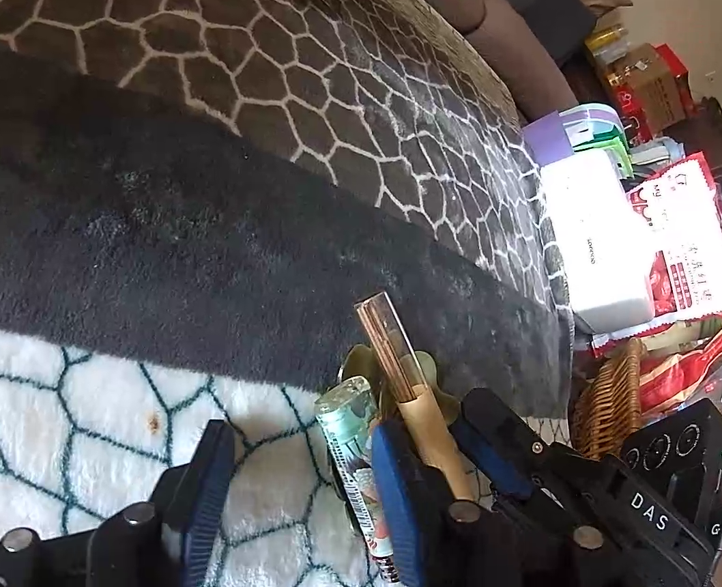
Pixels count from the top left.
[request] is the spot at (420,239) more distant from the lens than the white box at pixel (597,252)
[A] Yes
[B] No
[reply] B
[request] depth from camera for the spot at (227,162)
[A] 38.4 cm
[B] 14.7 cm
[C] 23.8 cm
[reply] B
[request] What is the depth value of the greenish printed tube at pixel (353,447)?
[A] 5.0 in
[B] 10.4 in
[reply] A
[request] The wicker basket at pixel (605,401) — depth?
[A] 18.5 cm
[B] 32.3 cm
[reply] B
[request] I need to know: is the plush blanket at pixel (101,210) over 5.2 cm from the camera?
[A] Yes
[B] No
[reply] A
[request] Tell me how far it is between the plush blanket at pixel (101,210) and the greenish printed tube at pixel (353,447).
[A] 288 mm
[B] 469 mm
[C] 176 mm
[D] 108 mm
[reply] D
